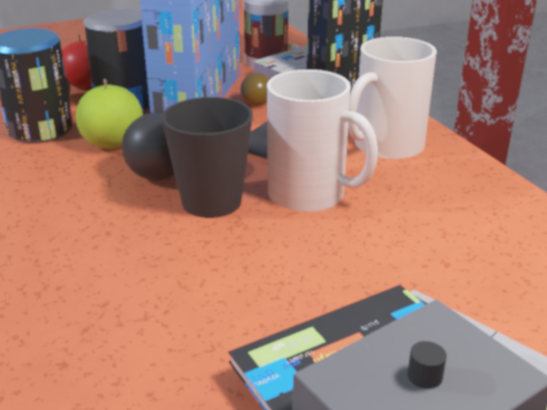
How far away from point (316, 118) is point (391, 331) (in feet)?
0.776

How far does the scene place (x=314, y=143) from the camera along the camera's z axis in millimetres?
641

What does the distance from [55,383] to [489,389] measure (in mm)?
282

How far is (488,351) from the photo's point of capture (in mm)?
437

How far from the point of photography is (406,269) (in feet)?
1.974

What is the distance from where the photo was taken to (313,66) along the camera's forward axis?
876 mm

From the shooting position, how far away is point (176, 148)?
2.066 ft

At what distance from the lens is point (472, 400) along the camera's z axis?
404 millimetres

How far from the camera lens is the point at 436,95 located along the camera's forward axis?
2865mm

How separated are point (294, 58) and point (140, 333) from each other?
1.705 ft

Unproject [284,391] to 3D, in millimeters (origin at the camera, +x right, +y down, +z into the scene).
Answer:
(7, 117, 455)

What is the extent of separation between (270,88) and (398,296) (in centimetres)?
22.4

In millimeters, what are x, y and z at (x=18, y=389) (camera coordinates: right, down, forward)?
(-172, 124, 485)

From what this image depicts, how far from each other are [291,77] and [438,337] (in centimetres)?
31.8

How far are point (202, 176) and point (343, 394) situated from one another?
0.932ft

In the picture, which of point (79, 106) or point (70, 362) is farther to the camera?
point (79, 106)

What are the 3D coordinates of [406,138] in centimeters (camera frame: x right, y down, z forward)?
(13.8, -6.9, 75.7)

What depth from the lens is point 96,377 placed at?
495mm

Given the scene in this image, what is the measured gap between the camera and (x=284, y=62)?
0.933 m
